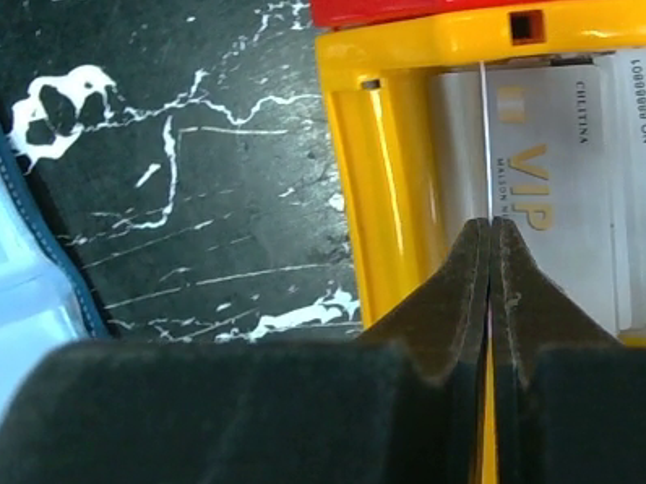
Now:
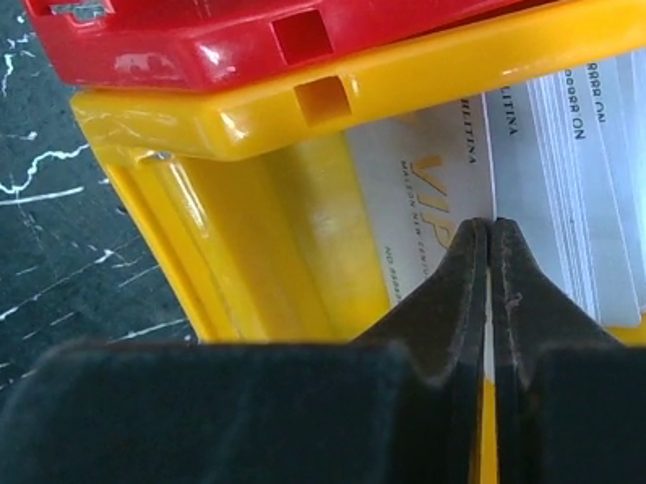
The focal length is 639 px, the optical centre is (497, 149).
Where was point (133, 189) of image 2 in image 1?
[339, 117]
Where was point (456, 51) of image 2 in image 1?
[634, 7]
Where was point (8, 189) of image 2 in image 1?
[234, 120]
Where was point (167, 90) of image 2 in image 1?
[407, 16]
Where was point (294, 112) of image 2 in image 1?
[503, 35]
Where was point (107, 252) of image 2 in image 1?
[290, 189]
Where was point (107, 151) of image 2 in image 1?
[333, 77]
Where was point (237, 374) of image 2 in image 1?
on the gripper
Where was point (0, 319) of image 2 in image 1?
[197, 228]
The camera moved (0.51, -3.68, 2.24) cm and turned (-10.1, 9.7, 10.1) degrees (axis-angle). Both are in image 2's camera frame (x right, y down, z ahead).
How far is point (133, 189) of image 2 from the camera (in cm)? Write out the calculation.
Same point in image 1: (339, 117)
Lens distortion: small
With the camera's turn undone = (339, 117) rotated by (10.1, -9.7, -10.1) degrees = (199, 38)
Parallax in y = 38 − 189 = -151 px
Pixels from centre = 38 − 149 = -111 px
Depth = (focal length × move down − pixels from centre × move ahead) ÷ parallax = (639 × (-3.68) − (-111) × 2.24) ÷ (-151) = (-2351.52 − (-248.64)) ÷ (-151) = -2102.88 ÷ (-151) = 13.9 cm
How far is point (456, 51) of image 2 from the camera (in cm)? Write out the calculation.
Same point in image 1: (634, 7)
Lens distortion: small
With the camera's turn undone = (634, 7) rotated by (10.1, -9.7, -10.1) degrees = (491, -127)
Parallax in y = -127 − 51 = -178 px
Pixels from centre = -127 − 149 = -276 px
Depth = (focal length × move down − pixels from centre × move ahead) ÷ parallax = (639 × (-3.68) − (-276) × 2.24) ÷ (-178) = (-2351.52 − (-618.24)) ÷ (-178) = -1733.28 ÷ (-178) = 9.7 cm
